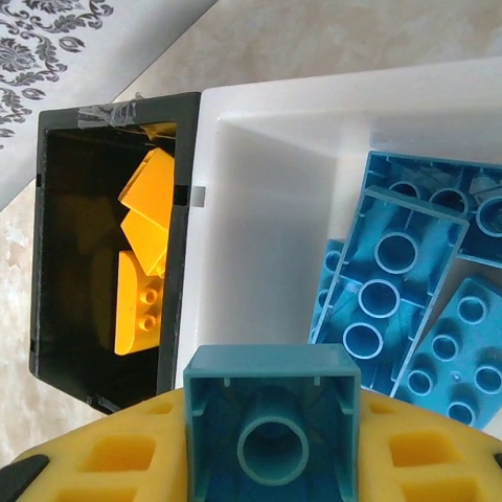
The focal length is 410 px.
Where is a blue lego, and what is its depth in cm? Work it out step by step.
Pixel: (274, 408)
Edge pixels: (187, 423), (358, 423)
Size in pixels = 358 - 187 = 171 px
Physical size ≈ 3.0 cm
Distance from the camera = focal length · physical size / size in pixels = 410 · 3.0 / 171 = 7.2 cm
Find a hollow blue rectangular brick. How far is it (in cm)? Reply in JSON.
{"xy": [404, 241], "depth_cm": 13.1}
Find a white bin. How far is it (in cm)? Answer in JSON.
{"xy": [283, 146], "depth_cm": 15.2}
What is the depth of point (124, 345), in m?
0.245
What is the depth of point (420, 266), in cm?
13.1
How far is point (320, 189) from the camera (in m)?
0.179
